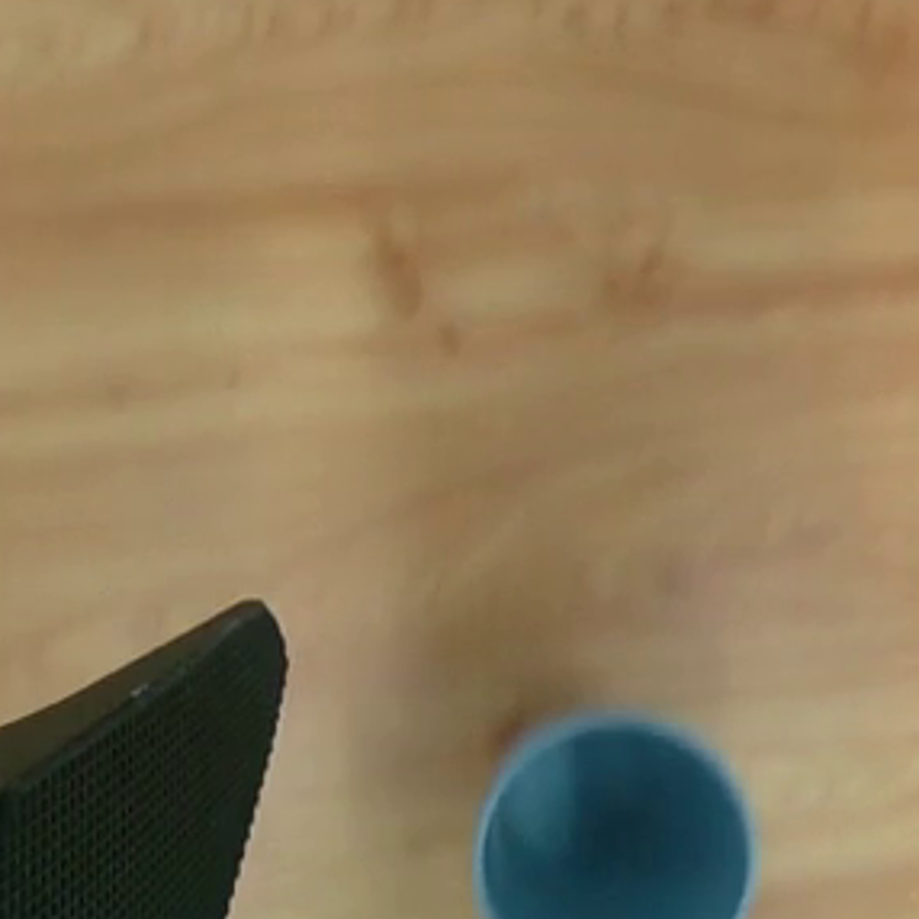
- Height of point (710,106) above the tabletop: 0.00 m
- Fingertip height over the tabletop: 0.30 m
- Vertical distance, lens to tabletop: 0.45 m
